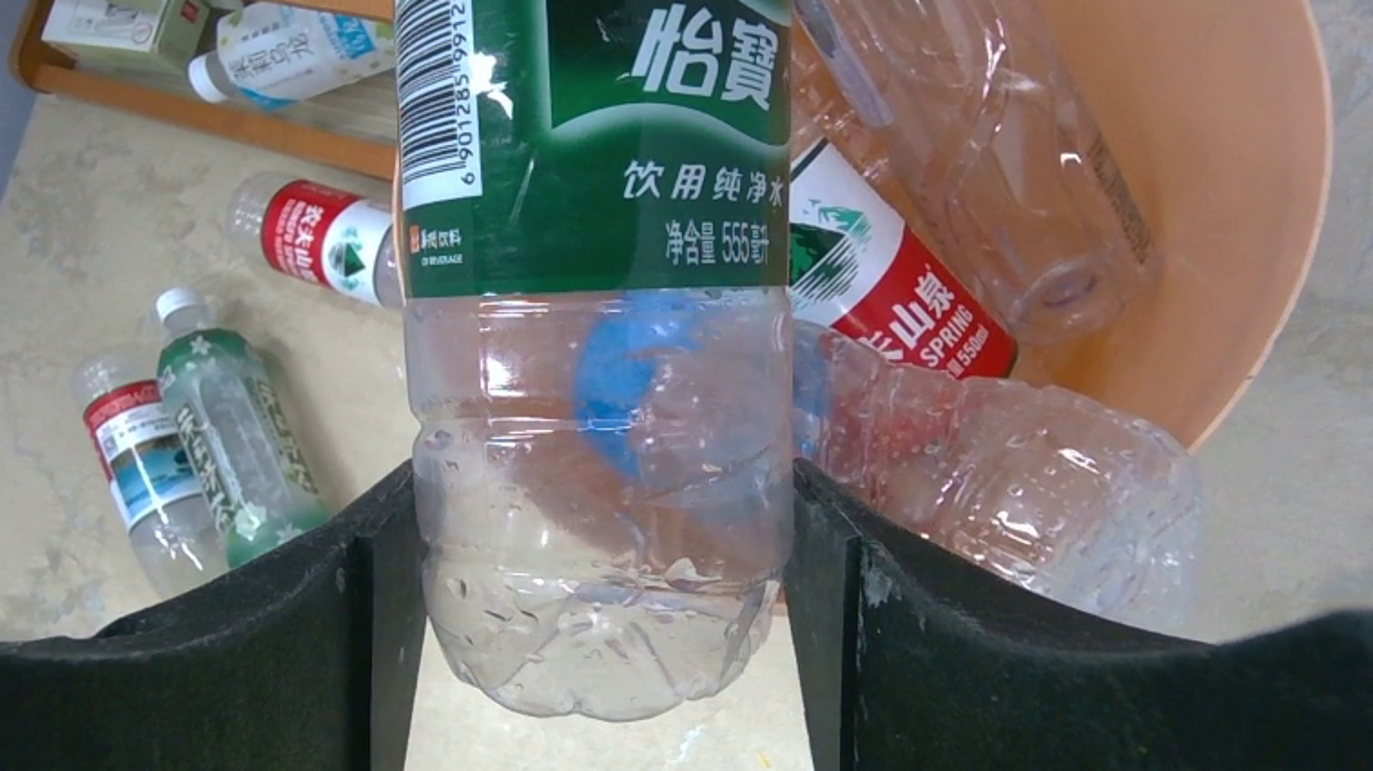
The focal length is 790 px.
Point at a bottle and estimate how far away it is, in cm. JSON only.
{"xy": [158, 496], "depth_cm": 48.6}
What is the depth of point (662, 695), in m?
0.117
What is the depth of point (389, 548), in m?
0.110
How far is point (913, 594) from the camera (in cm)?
8.3
